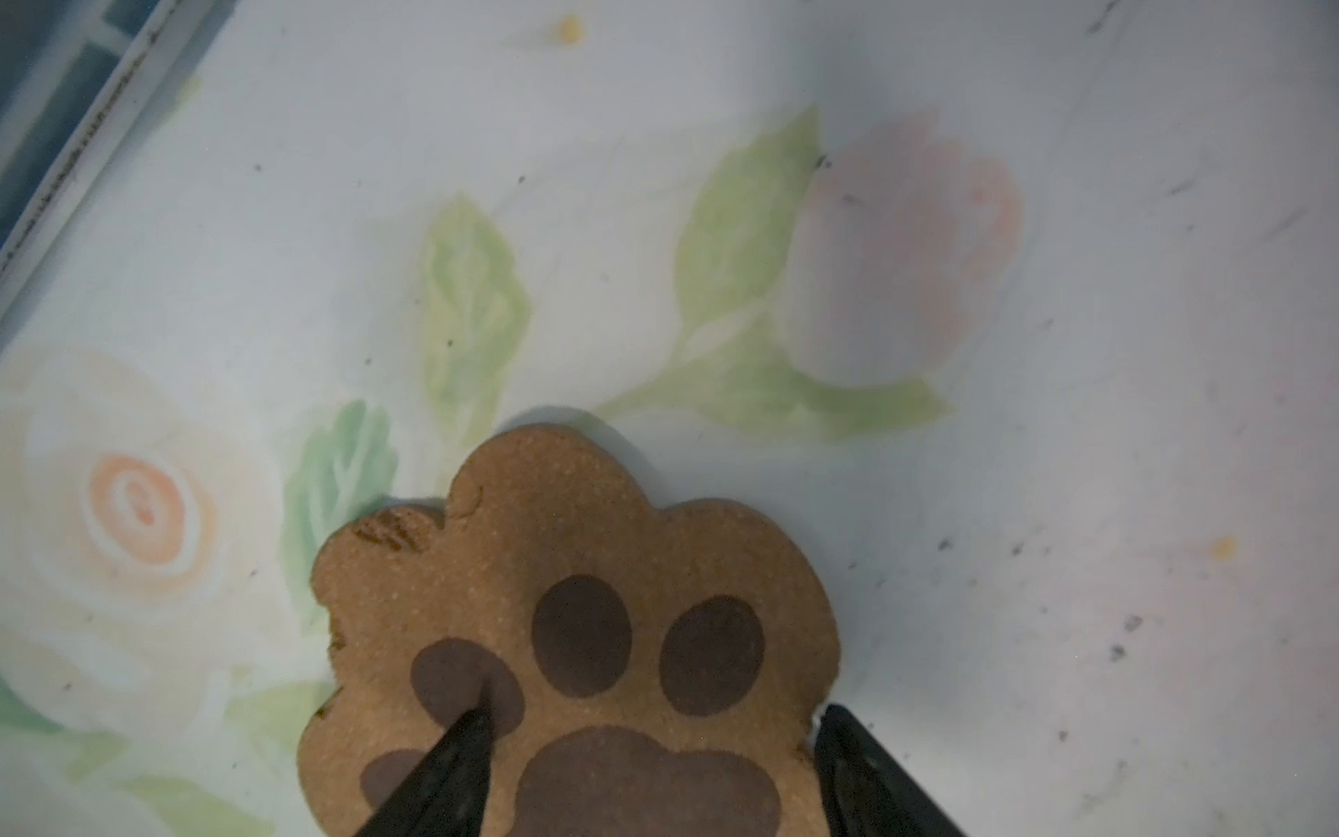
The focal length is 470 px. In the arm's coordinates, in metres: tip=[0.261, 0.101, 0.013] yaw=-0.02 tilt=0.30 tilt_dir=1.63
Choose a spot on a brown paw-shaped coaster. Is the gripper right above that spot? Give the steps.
Brown paw-shaped coaster: at (579, 593)
Going straight down, the gripper lands at: (650, 706)
Gap right in the image ~ -0.014 m
Gap up in the image ~ 0.024 m
Image right, in the arm's axes = (cos(yaw), sin(yaw)) = (cos(-0.02), sin(-0.02)) = (1.000, -0.020)
Image up, in the arm's axes = (-sin(yaw), cos(yaw)) = (0.020, 1.000)
Move = gap right * image right + gap up * image up = -0.014 * (1.000, -0.020) + 0.024 * (0.020, 1.000) = (-0.014, 0.024) m
Target = tip + move = (0.261, 0.101) + (-0.014, 0.024) = (0.247, 0.125) m
Distance to move = sqrt((-0.014)**2 + 0.024**2) = 0.028 m
Lined up (within 0.02 m)? 0.028 >= 0.02, so no
